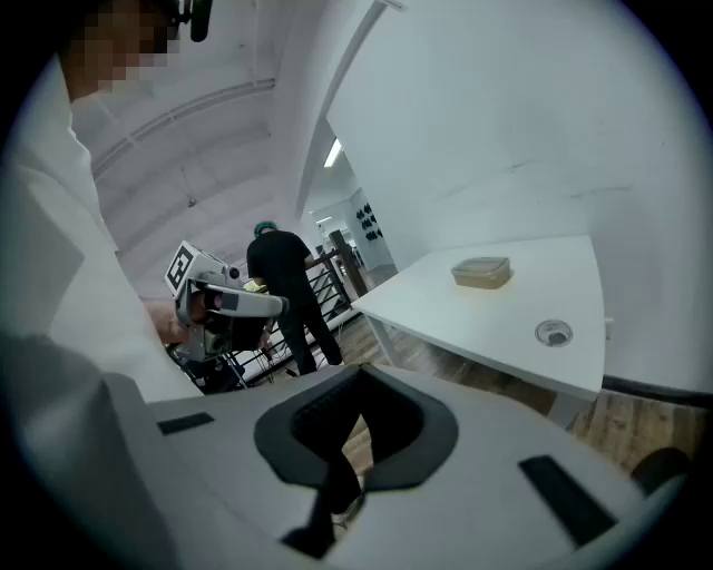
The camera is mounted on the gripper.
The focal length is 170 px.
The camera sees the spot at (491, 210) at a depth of 22.7 in.
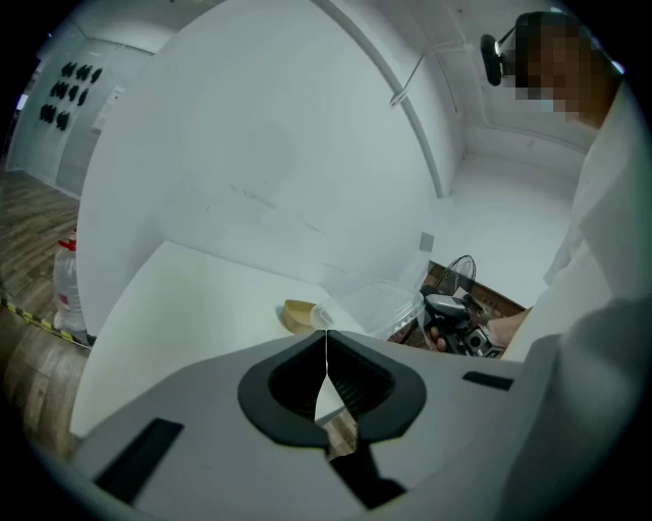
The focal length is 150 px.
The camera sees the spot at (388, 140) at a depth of 30.9 in.
